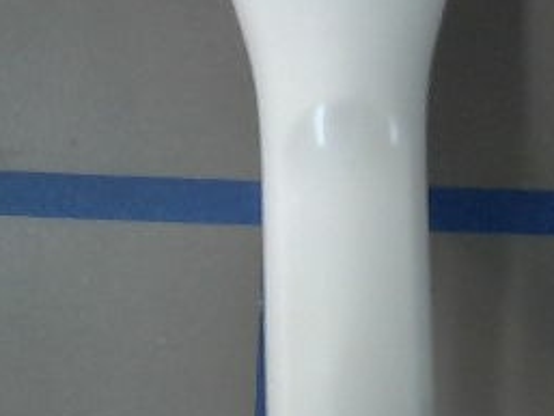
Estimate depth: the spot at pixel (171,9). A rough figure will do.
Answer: Estimated at 20 cm.
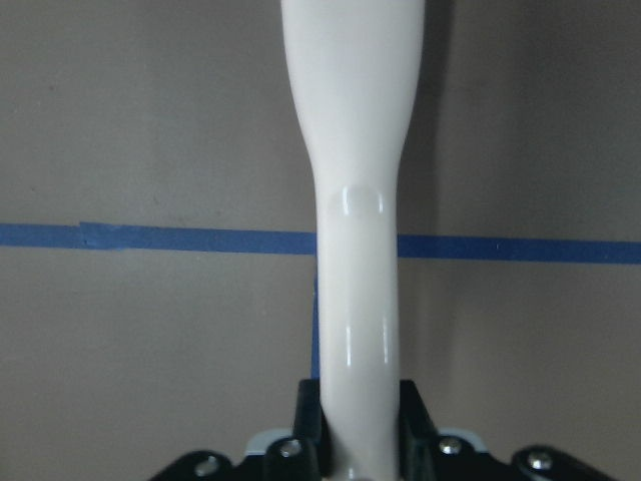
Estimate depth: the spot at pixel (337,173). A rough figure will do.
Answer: Estimated at 13 cm.
